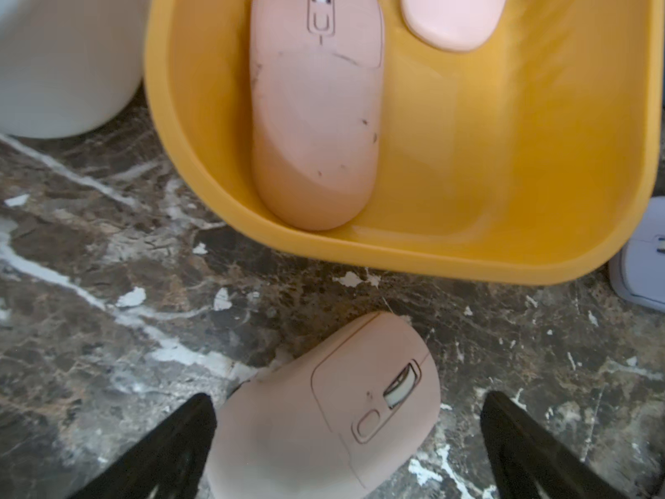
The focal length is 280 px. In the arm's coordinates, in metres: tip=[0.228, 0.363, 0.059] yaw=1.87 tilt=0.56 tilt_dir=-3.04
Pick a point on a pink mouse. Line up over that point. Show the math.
Pink mouse: at (454, 25)
Where the gripper would land: (347, 400)
Offset right in the image ≈ 0.059 m
Offset up in the image ≈ 0.165 m
Image right, in the arm's axes = (cos(yaw), sin(yaw)) = (cos(1.87), sin(1.87)) = (-0.295, 0.956)
Image up, in the arm's axes = (-sin(yaw), cos(yaw)) = (-0.956, -0.295)
Move = offset right * image right + offset up * image up = 0.059 * (-0.295, 0.956) + 0.165 * (-0.956, -0.295) = (-0.175, 0.008) m
Goal = tip + move = (0.228, 0.363) + (-0.175, 0.008) = (0.053, 0.371) m
Distance to move = sqrt((-0.175)^2 + 0.008^2) = 0.175 m
Lined up already (within 0.02 m)? 0.175 >= 0.02, so no
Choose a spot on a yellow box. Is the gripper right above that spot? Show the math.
Yellow box: at (520, 134)
Where the gripper would land: (347, 400)
Offset right in the image ≈ 0.102 m
Offset up in the image ≈ 0.116 m
Image right, in the arm's axes = (cos(yaw), sin(yaw)) = (cos(1.87), sin(1.87)) = (-0.295, 0.956)
Image up, in the arm's axes = (-sin(yaw), cos(yaw)) = (-0.956, -0.295)
Move = offset right * image right + offset up * image up = 0.102 * (-0.295, 0.956) + 0.116 * (-0.956, -0.295) = (-0.141, 0.063) m
Goal = tip + move = (0.228, 0.363) + (-0.141, 0.063) = (0.087, 0.426) m
Distance to move = sqrt((-0.141)^2 + 0.063^2) = 0.154 m
Lined up (within 0.02 m)? 0.154 >= 0.02, so no
